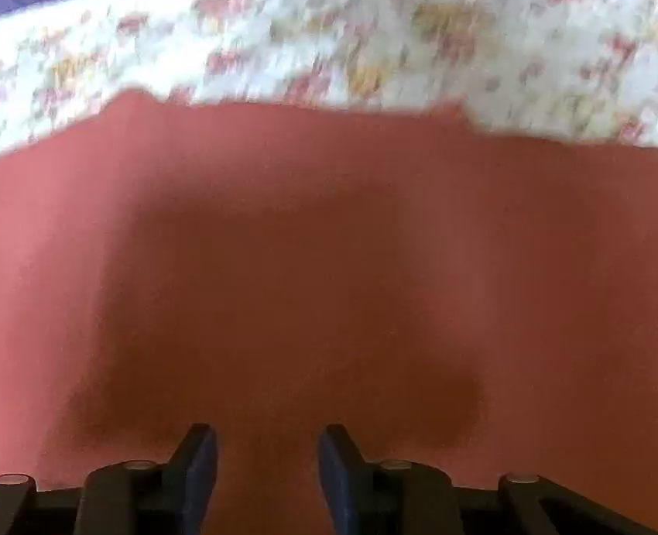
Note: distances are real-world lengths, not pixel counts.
The direct distance between point (491, 224) and point (388, 126) works out to 7 cm.
The direct distance between point (500, 408) and point (383, 397) works out to 4 cm.
The direct distance between point (340, 364) and point (182, 25) works out to 29 cm.
The distance between the camera and point (491, 224) comes out to 20 cm.
Along the camera's viewing axis, point (383, 397) is 17 cm out.
In this image, the depth of point (388, 126) is roughly 24 cm.
